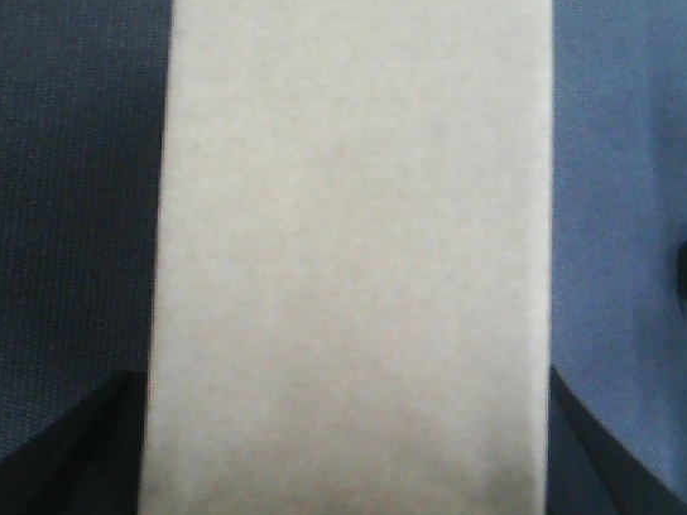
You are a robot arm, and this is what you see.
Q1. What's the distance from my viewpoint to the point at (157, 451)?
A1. 75 mm

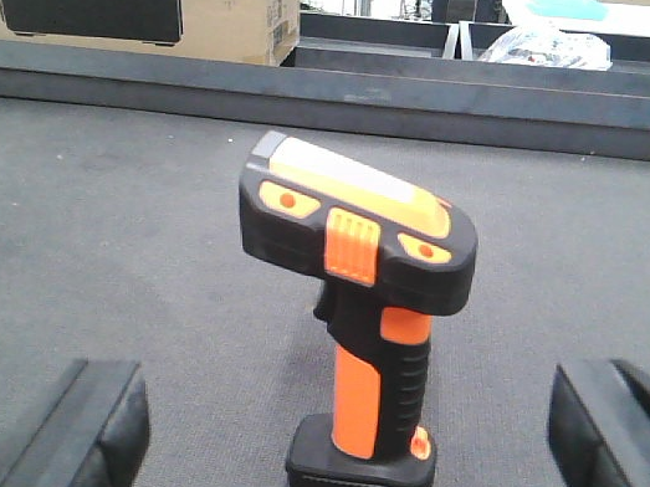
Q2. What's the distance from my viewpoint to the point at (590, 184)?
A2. 691 mm

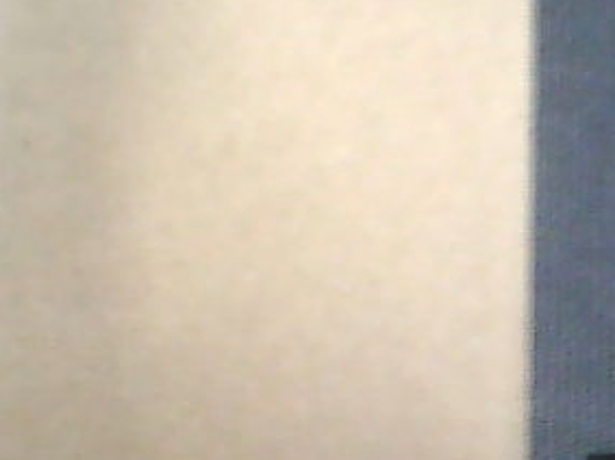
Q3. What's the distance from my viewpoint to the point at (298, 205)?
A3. 106 mm

